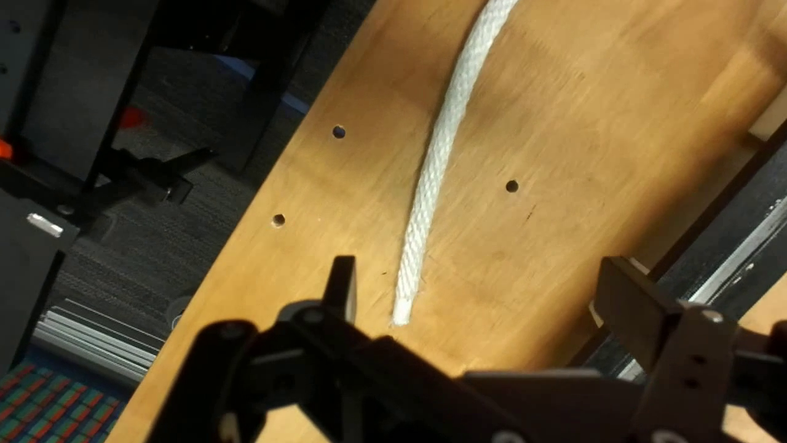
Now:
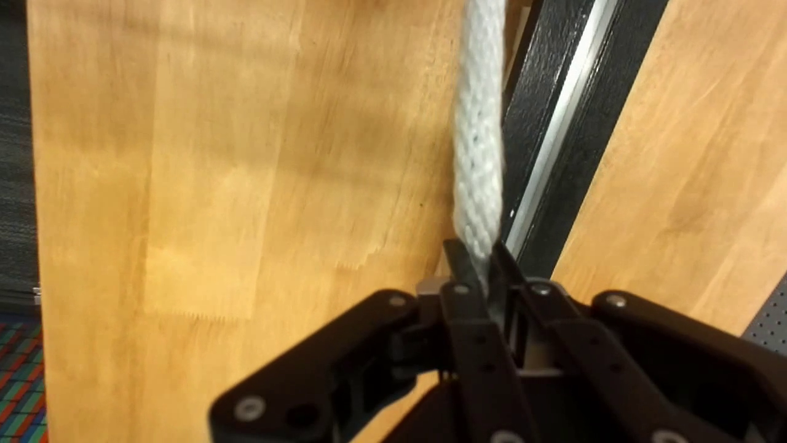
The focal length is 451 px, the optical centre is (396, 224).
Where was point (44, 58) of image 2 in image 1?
[157, 374]
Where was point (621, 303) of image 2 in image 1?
on the gripper
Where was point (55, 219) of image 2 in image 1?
out of view
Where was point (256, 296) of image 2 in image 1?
out of view
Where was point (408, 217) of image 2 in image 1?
out of view
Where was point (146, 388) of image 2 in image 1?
out of view
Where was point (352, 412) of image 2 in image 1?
on the gripper
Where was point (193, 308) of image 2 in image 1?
out of view
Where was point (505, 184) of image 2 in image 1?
out of view
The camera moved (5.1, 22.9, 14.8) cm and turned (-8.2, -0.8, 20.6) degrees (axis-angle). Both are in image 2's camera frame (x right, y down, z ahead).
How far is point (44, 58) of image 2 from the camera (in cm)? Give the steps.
Match in image 1: (157, 374)
Lens distortion: small
With the camera's turn undone = (157, 374) rotated by (8.2, 0.8, -20.6) degrees = (229, 374)
Parallax in y = 374 - 58 = 316 px
Pixels from centre = 374 - 224 = 150 px
Depth = (focal length · move down - pixels from centre · move ahead) / parallax = (451 · 22.9 - 150 · 14.8) / 316 = (10327.9 - 2220) / 316 = 8107.9 / 316 = 25.7 cm
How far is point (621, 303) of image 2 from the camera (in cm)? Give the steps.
Match in image 1: it moves with the camera, so can't triangulate
Estimated depth ≈ 11.9 cm
